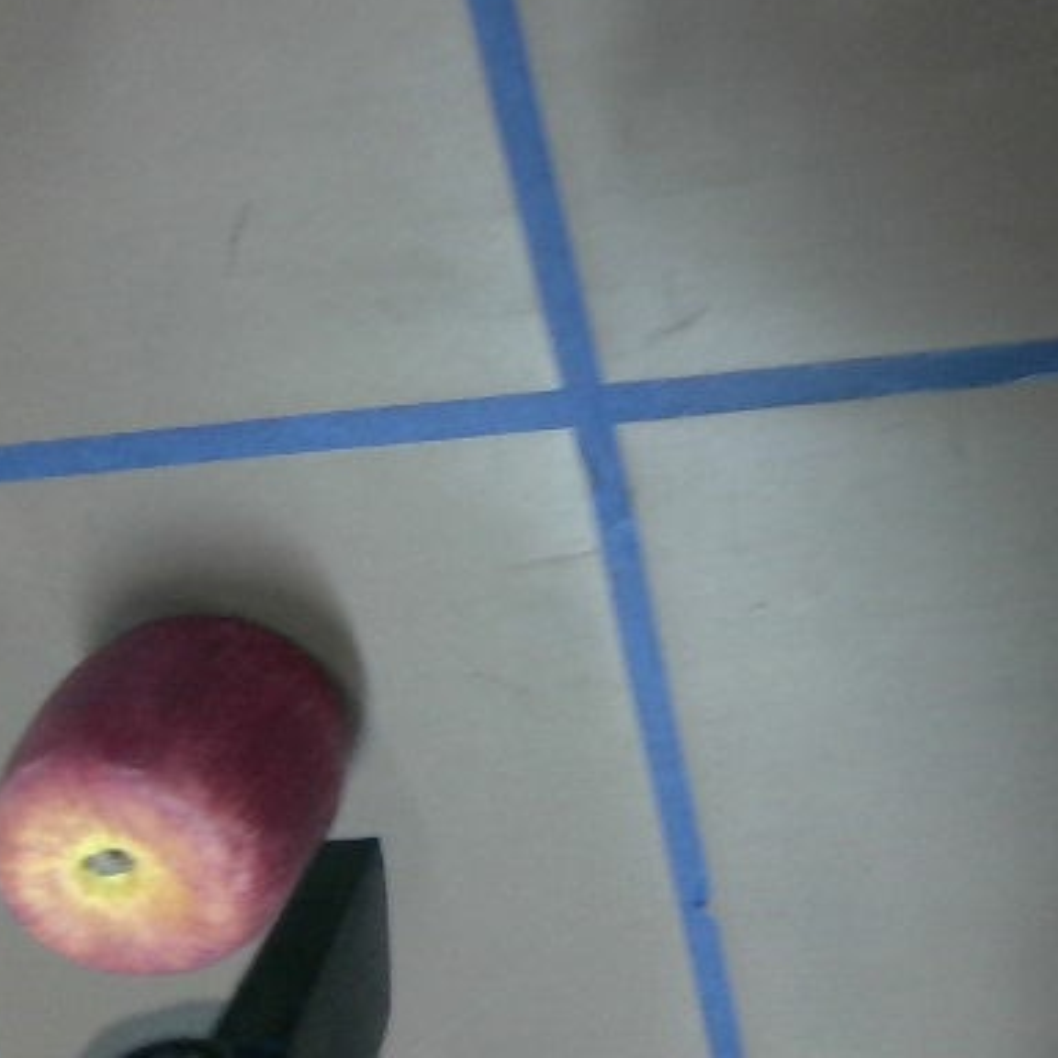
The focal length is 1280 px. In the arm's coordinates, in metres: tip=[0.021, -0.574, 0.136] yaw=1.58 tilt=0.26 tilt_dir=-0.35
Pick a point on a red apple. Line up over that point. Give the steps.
Red apple: at (169, 797)
Where the gripper would land: (783, 433)
Gap right in the picture ≈ -0.140 m
Gap up in the picture ≈ -0.077 m
Picture right, in the arm's axes = (cos(yaw), sin(yaw)) = (cos(1.58), sin(1.58)) = (-0.009, 1.000)
Picture up, in the arm's axes = (-sin(yaw), cos(yaw)) = (-1.000, -0.009)
Move = gap right × picture right + gap up × picture up = -0.140 × (-0.009, 1.000) + (-0.077) × (-1.000, -0.009) = (0.078, -0.139) m
Goal = tip + move = (0.021, -0.574) + (0.078, -0.139) = (0.099, -0.713) m
Length of the move = √(0.078² + (-0.139)²) = 0.159 m
Already lined up (within 0.02 m)? 0.159 ≥ 0.02, so no
